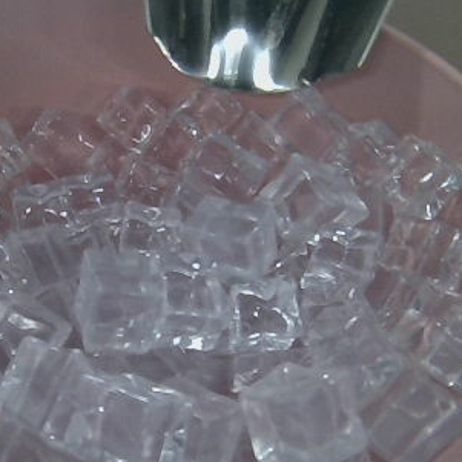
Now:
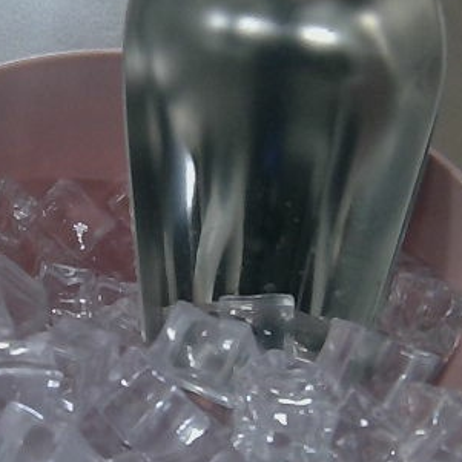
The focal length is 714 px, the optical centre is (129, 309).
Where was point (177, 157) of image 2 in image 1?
moved
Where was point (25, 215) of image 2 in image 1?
moved
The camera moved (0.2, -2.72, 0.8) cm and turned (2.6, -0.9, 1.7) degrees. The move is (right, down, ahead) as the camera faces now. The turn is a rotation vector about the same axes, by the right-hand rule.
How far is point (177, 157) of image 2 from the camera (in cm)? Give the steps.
Match in image 1: it moved, so can't triangulate
Depth ≈ 21.5 cm
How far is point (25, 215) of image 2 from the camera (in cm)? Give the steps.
Match in image 1: it moved, so can't triangulate
Depth ≈ 26.3 cm
